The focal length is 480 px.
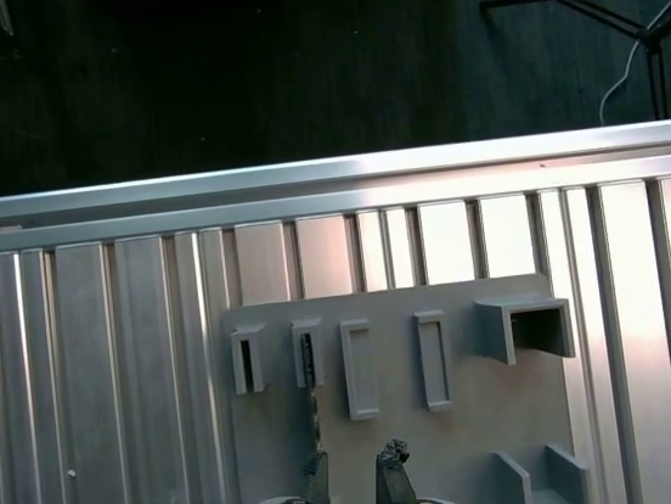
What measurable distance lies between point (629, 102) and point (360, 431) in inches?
46.43

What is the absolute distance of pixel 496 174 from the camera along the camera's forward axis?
32.1 centimetres

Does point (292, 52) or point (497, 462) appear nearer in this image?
point (497, 462)

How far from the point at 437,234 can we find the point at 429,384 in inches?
3.73

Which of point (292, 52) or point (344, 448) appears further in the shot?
point (292, 52)

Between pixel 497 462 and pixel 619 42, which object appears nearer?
pixel 497 462

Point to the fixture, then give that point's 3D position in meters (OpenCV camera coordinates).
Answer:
[464, 418], at (0.081, 0.104, 0.302)

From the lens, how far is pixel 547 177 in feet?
1.053

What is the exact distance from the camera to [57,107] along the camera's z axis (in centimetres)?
111.4

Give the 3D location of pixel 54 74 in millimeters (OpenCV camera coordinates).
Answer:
(-669, -421, 1120)

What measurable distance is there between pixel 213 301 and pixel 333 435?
11.4 centimetres

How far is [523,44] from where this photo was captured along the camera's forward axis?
1.168 metres

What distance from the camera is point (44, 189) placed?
109.4 cm

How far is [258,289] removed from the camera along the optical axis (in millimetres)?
309

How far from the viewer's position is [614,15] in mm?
1064

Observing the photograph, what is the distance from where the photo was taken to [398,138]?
1132mm

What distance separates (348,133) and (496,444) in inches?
36.22

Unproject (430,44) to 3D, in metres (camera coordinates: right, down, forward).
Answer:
(0.226, -0.492, 1.163)
